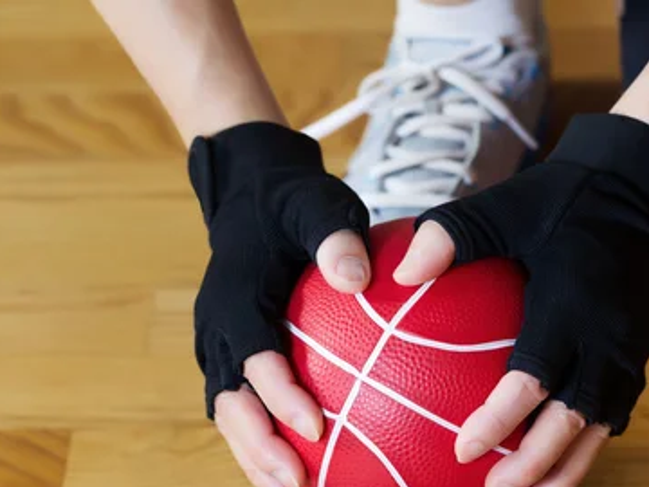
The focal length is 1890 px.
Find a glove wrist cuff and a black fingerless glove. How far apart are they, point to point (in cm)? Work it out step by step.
Glove wrist cuff: pixel (639, 163), depth ≈ 84.2 cm
Black fingerless glove: pixel (586, 253), depth ≈ 81.4 cm
Offset in the image plane ≈ 4.9 cm
Depth offset = 84.2 - 81.4 = 2.8 cm
Total distance = √(offset in the image plane² + depth offset²) = √(4.9² + 2.8²) = 5.6 cm
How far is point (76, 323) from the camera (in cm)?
104.7
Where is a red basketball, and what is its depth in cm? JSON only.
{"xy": [404, 395], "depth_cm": 79.3}
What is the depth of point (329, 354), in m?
0.803
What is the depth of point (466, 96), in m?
1.050
